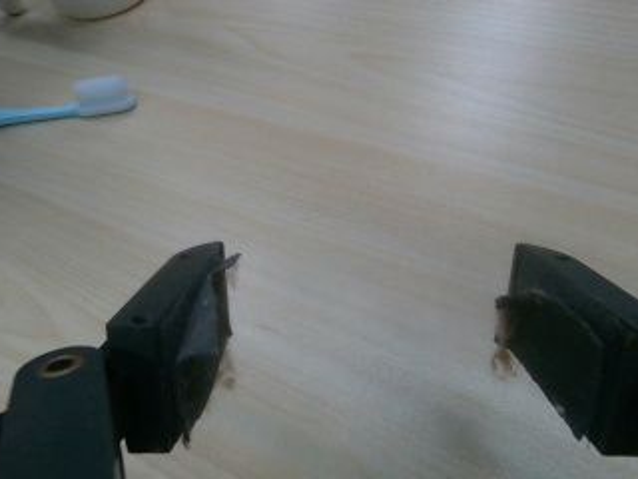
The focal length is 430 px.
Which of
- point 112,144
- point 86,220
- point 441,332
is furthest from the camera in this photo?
point 112,144

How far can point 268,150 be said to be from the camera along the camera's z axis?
199 millimetres

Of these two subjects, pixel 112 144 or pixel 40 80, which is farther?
pixel 40 80

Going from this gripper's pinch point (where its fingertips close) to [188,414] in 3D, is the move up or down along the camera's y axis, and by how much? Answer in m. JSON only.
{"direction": "down", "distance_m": 0.024}

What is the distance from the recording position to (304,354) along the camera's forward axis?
14.1 centimetres

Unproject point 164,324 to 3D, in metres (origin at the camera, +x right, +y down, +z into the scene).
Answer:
(-0.024, 0.013, 0.067)

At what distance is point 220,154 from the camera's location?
0.658 feet

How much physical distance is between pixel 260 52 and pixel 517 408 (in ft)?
0.713

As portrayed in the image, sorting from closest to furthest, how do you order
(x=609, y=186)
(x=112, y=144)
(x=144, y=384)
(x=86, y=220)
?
(x=144, y=384) → (x=609, y=186) → (x=86, y=220) → (x=112, y=144)

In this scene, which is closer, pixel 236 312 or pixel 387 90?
pixel 236 312

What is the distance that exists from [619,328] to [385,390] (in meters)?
0.078

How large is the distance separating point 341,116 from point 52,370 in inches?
6.70

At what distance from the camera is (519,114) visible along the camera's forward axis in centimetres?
19.5

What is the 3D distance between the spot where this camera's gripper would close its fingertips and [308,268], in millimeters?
50

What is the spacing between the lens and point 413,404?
128mm

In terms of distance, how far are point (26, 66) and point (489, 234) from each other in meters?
0.283

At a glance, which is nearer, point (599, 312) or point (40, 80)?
point (599, 312)

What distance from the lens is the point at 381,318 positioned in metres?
0.145

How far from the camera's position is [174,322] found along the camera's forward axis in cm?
7.0

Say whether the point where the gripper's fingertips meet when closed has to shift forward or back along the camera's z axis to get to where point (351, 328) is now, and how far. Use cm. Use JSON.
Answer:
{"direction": "forward", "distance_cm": 3.2}

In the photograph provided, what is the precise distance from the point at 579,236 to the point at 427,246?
0.178 ft

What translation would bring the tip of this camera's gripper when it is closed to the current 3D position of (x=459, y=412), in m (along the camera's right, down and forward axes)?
(0.030, 0.044, 0.013)

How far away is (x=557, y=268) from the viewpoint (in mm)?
82

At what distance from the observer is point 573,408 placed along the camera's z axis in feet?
0.250

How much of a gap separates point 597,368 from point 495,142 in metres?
0.137

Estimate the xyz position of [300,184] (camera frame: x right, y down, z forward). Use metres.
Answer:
(-0.008, -0.023, 0.184)

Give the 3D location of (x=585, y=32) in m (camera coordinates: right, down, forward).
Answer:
(0.141, -0.109, 0.225)
